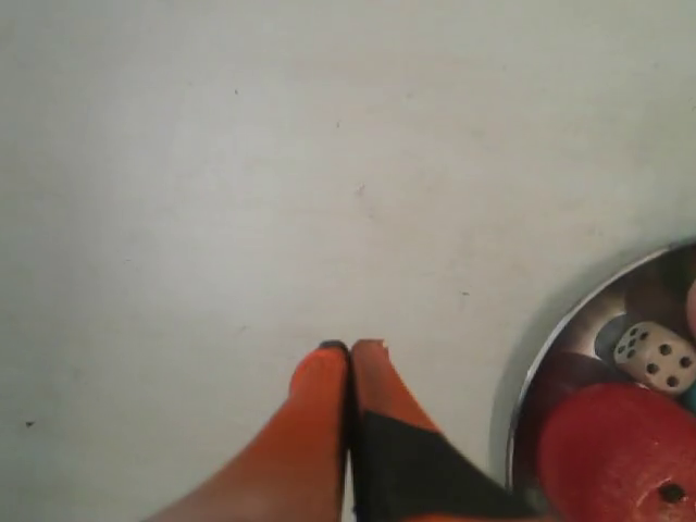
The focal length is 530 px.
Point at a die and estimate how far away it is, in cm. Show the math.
Pixel: (655, 356)
Edge pixels: (642, 383), (675, 333)
Apparent size = sqrt((675 - 642)**2 + (383 - 333)**2) = 60 px
Physical size ~ 3.0 cm
Distance = focal length * physical size / apparent size = 530 * 3.0 / 60 = 26.5 cm
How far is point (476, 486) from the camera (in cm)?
6.6
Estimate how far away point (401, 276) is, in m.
0.310
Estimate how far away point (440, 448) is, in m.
0.076
